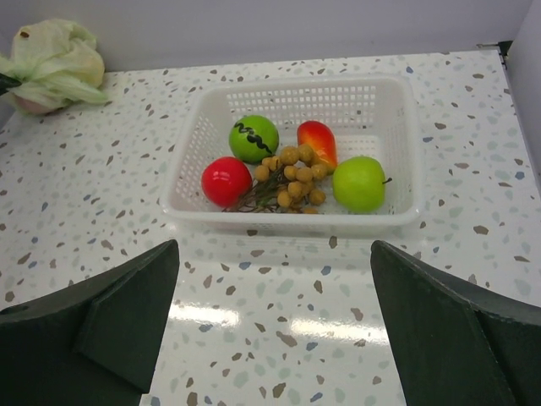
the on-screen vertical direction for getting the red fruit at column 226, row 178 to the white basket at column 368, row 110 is up
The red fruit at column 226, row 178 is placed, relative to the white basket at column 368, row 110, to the left in this shot.
